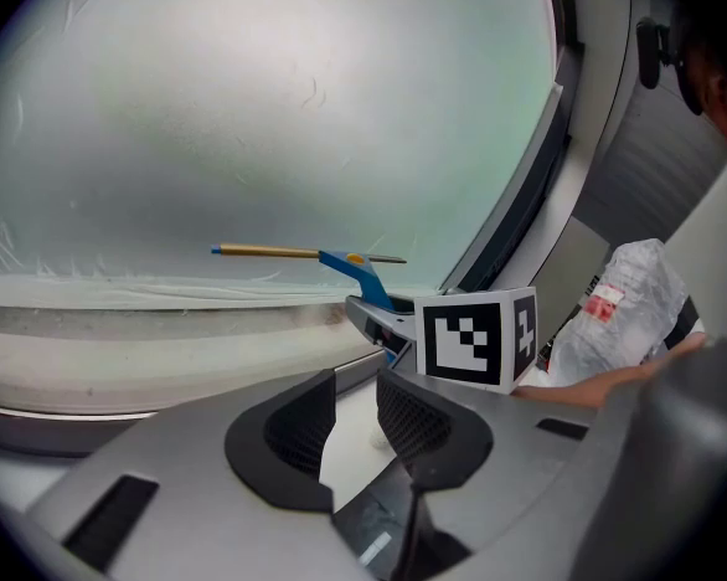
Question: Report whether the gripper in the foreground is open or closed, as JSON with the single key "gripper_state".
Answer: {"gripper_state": "open"}

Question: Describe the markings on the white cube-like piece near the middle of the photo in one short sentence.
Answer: It has black-and-white square fiducial marker patterns on its faces.

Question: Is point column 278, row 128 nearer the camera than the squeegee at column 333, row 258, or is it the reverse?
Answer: Point column 278, row 128

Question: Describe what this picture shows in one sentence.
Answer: A gripper with black fingers is in the foreground, while a blue and gold tool is held up near a large frosted pane, with a crumpled clear plastic bag and part of a person at the right.

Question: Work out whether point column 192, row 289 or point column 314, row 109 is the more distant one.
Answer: Point column 192, row 289

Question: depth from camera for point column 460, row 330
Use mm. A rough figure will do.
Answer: About 113 millimeters

